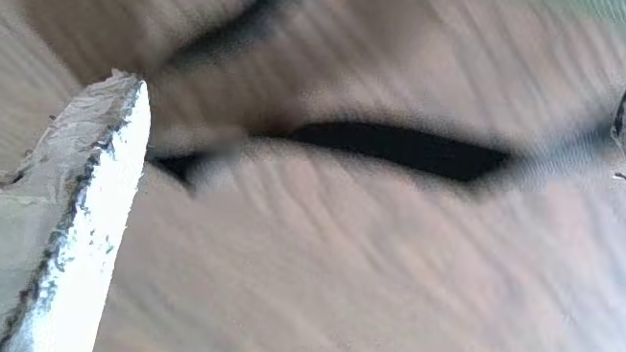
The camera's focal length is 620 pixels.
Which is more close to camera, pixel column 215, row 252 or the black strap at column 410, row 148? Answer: black strap at column 410, row 148
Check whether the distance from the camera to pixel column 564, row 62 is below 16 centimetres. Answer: no
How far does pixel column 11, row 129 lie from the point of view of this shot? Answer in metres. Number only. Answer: 0.317
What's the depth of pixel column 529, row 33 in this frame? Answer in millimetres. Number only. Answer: 249
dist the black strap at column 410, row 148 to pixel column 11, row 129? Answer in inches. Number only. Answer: 7.9
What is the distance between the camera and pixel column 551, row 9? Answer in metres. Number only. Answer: 0.243
